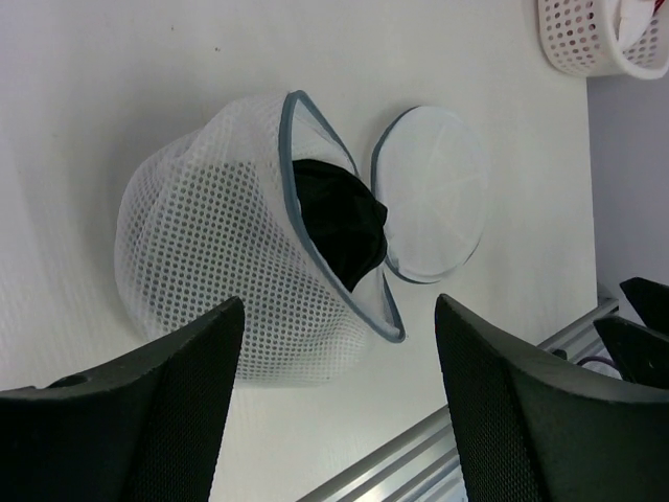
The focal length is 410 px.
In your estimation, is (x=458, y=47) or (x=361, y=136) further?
(x=458, y=47)

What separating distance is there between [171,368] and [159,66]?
230 millimetres

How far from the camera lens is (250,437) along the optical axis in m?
0.301

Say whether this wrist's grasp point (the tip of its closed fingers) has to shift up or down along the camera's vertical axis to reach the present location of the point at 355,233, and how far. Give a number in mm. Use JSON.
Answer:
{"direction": "up", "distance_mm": 30}

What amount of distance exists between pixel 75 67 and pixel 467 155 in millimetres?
353

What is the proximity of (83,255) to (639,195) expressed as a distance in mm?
740

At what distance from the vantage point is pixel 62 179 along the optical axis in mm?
225

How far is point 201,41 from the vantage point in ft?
0.876

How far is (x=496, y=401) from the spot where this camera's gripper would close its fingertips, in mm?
71

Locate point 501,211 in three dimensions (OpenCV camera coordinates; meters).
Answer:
(0.188, -0.048, 0.478)

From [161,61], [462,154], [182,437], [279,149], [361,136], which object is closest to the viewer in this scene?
[182,437]

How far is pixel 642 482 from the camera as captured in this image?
50 millimetres

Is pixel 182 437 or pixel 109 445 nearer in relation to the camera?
pixel 109 445

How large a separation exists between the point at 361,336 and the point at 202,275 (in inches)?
4.63

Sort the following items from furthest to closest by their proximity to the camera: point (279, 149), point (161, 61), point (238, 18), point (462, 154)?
1. point (462, 154)
2. point (238, 18)
3. point (161, 61)
4. point (279, 149)

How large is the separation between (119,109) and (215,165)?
0.085 metres

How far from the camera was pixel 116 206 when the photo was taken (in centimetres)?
24.2

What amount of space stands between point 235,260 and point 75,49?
15.0 centimetres

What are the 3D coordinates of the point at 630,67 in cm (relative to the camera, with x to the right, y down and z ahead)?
(33.8, -21.6, 47.1)

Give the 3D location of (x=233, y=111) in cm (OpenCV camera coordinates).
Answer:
(-5.6, -7.5, 21.5)

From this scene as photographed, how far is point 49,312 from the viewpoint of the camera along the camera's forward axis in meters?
0.224

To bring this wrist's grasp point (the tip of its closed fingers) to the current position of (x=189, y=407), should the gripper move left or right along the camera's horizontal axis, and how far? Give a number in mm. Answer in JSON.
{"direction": "left", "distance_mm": 34}

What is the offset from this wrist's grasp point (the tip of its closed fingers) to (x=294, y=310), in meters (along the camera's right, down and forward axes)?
(-0.025, 0.015, 0.090)

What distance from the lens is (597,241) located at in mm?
693

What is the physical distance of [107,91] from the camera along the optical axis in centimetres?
23.6

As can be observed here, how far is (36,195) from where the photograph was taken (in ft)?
0.718

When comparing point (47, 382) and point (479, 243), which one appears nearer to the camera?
point (47, 382)
